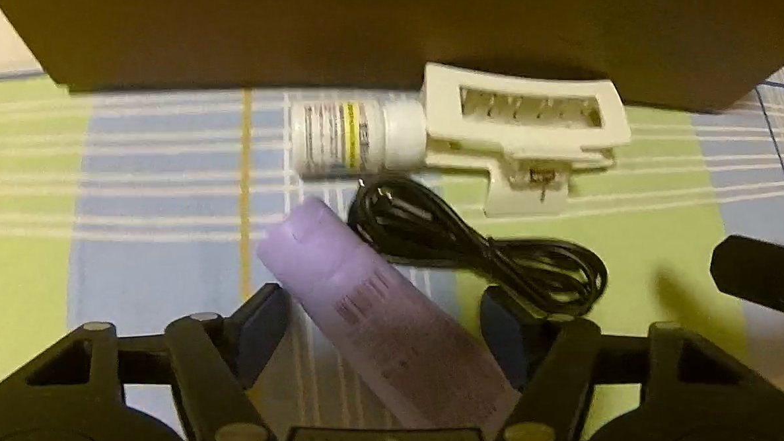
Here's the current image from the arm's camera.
depth of the small bottle near (338, 139)	6.5 in
true width of the small bottle near (338, 139)	1.0 in
the purple tube camera range	5.6 in
